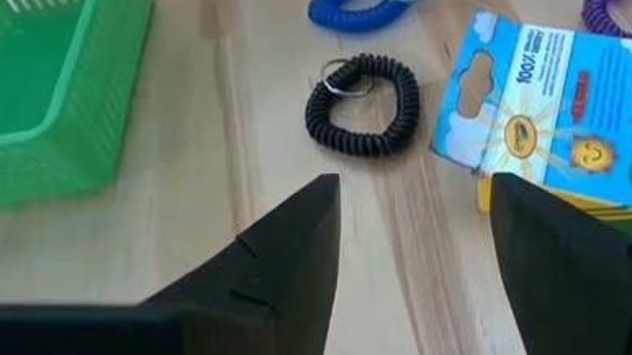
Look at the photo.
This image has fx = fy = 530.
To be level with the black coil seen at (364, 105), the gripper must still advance 0.120 m.
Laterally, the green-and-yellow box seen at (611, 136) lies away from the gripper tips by 0.070 m to the right.
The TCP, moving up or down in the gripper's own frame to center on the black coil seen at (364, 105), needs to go 0.026 m down.
